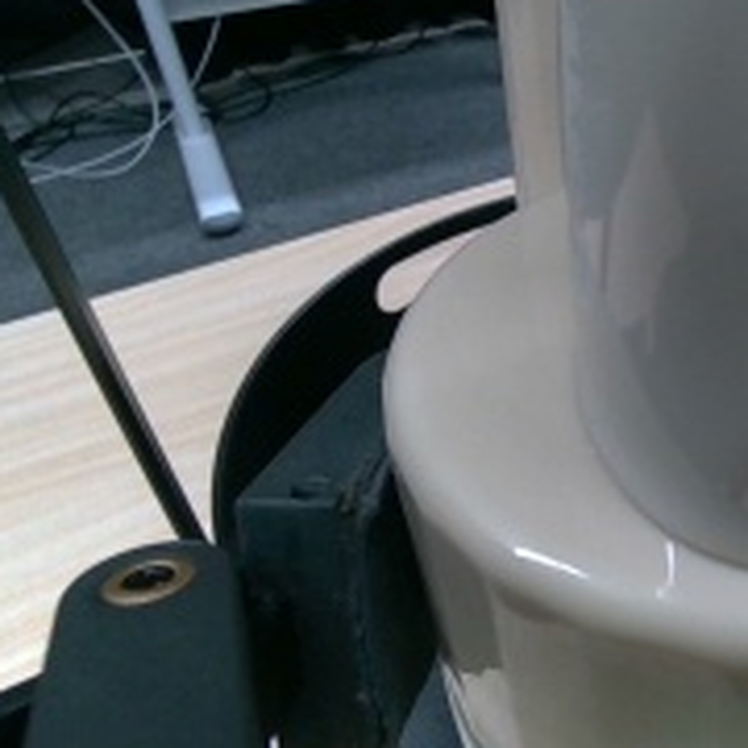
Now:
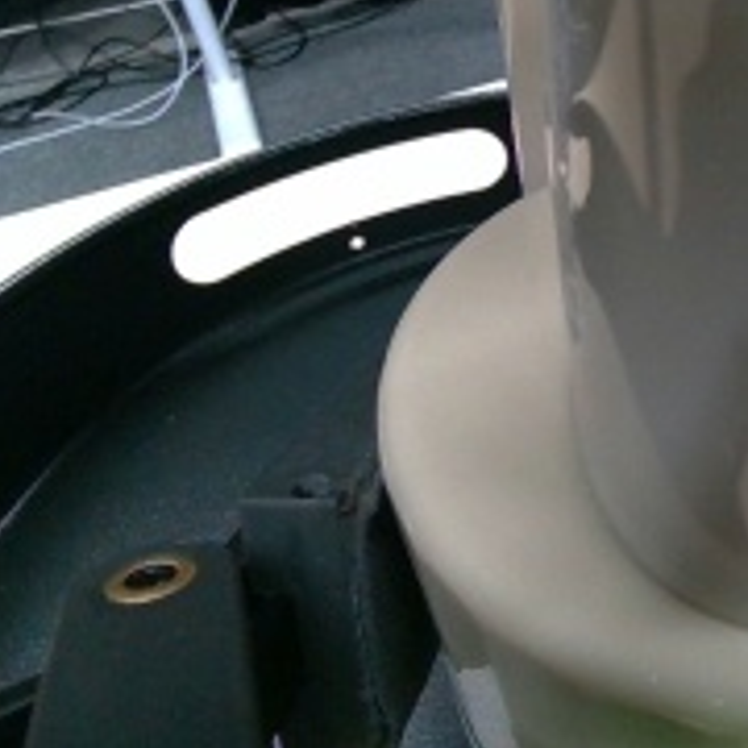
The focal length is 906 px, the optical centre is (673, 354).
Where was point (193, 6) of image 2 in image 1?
[167, 62]
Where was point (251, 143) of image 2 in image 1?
[224, 194]
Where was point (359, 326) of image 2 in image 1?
hidden
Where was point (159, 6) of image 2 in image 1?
[130, 60]
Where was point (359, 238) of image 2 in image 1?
hidden
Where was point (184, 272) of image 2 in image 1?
[381, 302]
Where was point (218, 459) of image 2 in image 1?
hidden
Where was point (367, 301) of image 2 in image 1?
hidden
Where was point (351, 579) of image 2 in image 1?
on the gripper
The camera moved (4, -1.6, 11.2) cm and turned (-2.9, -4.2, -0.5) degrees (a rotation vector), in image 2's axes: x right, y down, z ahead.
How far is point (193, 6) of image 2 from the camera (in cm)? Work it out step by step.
Match in image 1: (167, 62)
Lens distortion: small
With the camera's turn undone = (167, 62) rotated by (2.9, 4.2, 0.5) degrees = (246, 18)
Shift in x = 246 - 193 = 53 px
Pixels from centre = 246 - 673 = -427 px
Depth = (focal length * move right - pixels from centre * move ahead) / shift = (906 * 4 - (-427) * 11.2) / 53 = (3624 - (-4782.4)) / 53 = 8406.4 / 53 = 158.6 cm
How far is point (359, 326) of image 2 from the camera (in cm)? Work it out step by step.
Match in image 1: hidden, so can't triangulate
Depth by eye: about 23.6 cm
